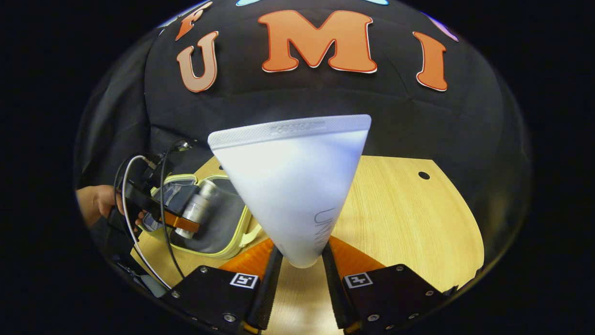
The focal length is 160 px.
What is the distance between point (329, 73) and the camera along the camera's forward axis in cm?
43.9

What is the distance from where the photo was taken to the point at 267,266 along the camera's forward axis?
0.296ft

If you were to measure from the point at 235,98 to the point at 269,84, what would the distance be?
0.499 feet

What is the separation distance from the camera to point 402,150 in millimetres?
608

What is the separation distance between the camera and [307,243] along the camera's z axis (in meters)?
0.099

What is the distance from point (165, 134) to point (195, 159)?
22.3 centimetres

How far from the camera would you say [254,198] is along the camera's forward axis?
0.236 feet

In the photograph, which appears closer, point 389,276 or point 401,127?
point 389,276

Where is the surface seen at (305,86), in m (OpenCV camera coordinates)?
(0.027, -0.322, 0.483)

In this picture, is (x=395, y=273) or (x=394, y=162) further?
(x=394, y=162)

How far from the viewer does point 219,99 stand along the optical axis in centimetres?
53.6

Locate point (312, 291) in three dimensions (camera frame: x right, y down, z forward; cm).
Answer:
(3.2, 28.8, 22.7)

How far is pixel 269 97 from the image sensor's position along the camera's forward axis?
0.526m

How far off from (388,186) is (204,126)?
2.616ft

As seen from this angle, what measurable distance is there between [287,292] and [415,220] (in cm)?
42.3

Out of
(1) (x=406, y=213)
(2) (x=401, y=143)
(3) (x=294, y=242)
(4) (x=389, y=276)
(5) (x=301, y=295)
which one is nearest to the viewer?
(4) (x=389, y=276)

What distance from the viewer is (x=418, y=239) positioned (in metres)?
0.300

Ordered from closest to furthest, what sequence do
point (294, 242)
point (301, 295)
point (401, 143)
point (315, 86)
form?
point (294, 242) → point (301, 295) → point (315, 86) → point (401, 143)

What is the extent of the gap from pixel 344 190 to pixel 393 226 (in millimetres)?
410

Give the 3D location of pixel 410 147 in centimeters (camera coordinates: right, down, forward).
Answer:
(51.7, -11.9, 58.9)

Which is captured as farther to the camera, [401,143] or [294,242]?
[401,143]

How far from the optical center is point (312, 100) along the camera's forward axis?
0.521 m
